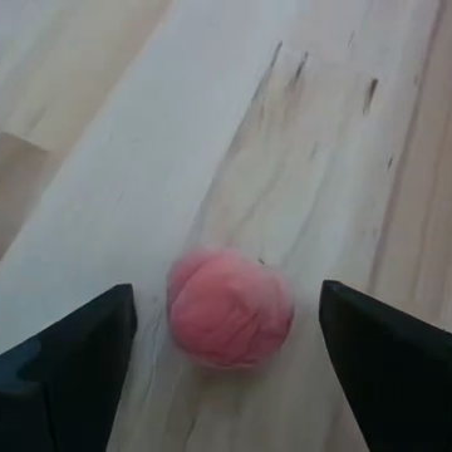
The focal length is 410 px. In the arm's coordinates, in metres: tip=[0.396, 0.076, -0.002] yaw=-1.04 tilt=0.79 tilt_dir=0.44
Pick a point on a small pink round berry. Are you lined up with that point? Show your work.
Small pink round berry: at (227, 308)
Where the gripper would land if it went straight down: (223, 301)
Gap right in the image ≈ -0.003 m
Gap up in the image ≈ -0.007 m
Image right, in the arm's axes = (cos(yaw), sin(yaw)) = (cos(-1.04), sin(-1.04)) = (0.506, -0.862)
Image up, in the arm's axes = (-sin(yaw), cos(yaw)) = (0.862, 0.506)
Move = gap right × image right + gap up × image up = -0.003 × (0.506, -0.862) + (-0.007) × (0.862, 0.506) = (-0.008, -0.001) m
Goal = tip + move = (0.396, 0.076) + (-0.008, -0.001) = (0.388, 0.075) m
Distance to move = √((-0.008)² + (-0.001)²) = 0.008 m
Lined up (within 0.02 m)? 0.008 < 0.02, so yes
